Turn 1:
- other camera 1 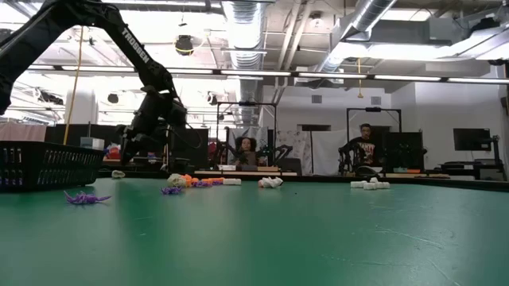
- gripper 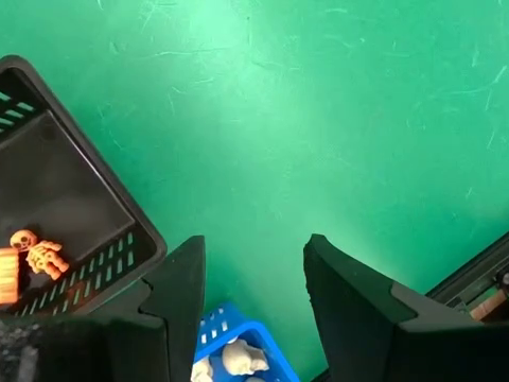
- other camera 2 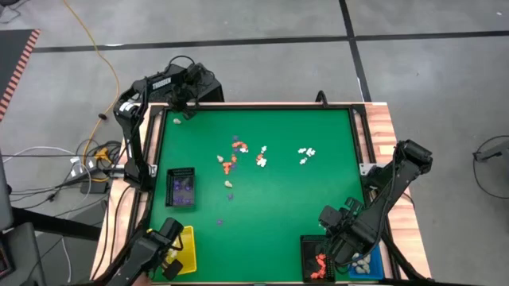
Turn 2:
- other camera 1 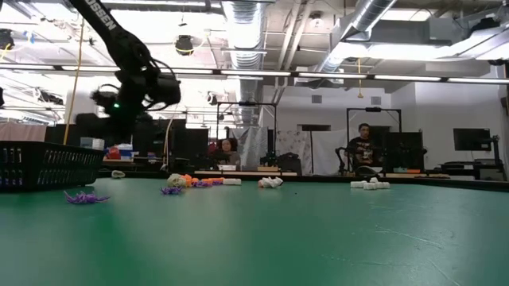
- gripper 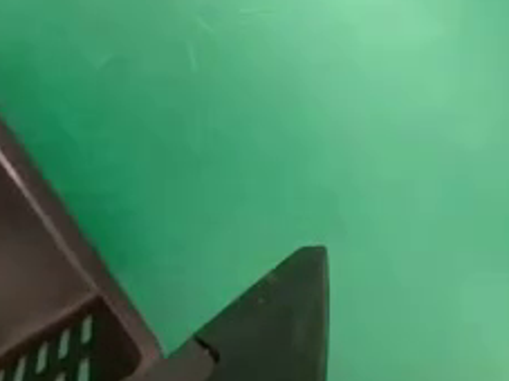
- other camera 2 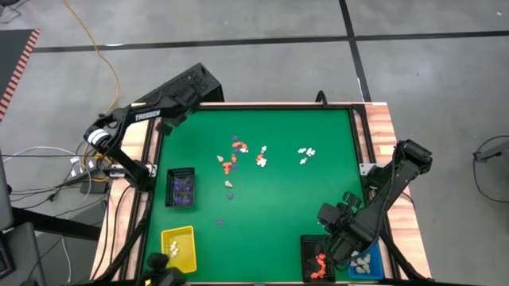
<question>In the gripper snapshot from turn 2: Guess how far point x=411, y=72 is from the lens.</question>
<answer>22.6 centimeters.</answer>
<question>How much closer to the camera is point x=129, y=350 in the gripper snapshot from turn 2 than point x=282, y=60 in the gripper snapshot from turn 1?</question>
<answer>3.2 centimeters.</answer>
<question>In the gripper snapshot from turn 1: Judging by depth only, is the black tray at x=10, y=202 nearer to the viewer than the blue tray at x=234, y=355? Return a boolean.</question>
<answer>True</answer>
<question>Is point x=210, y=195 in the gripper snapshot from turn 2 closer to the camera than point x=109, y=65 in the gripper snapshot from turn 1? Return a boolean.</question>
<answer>False</answer>
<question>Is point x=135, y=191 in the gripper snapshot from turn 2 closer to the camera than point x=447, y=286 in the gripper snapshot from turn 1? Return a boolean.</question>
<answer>True</answer>
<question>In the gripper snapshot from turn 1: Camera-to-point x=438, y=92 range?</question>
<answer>25.1 centimeters.</answer>
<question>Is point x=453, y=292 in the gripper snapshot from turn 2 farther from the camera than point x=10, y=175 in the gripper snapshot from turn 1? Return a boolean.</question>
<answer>True</answer>
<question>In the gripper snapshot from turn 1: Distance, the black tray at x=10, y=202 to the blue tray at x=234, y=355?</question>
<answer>17.0 centimeters.</answer>
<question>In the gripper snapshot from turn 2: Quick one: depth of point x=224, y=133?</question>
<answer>22.4 centimeters.</answer>
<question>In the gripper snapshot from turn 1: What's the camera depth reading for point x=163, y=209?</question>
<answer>21.5 centimeters.</answer>
